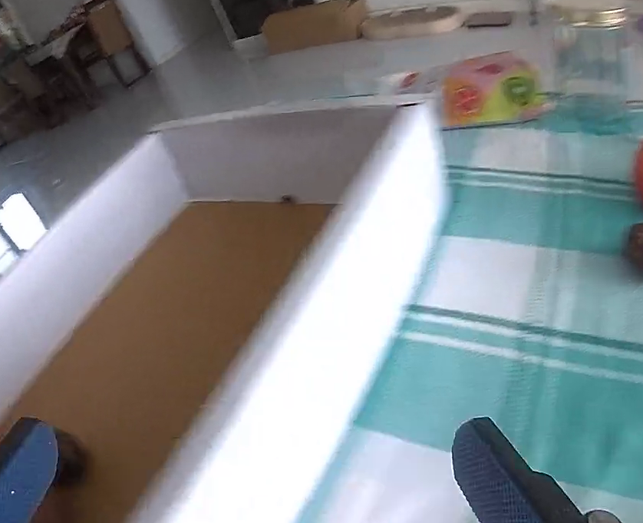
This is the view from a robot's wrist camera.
I need to know if the colourful pack at pixel (491, 91) is closer than 1 meter to the camera. True or false?
True.
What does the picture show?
A white-sided box with a brown bottom sits on a green and white checked cloth, with a glass jar and a colourful pack behind it and two gripper fingers at the lower edge.
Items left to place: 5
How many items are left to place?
5 items
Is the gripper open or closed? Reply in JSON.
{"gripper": "open"}
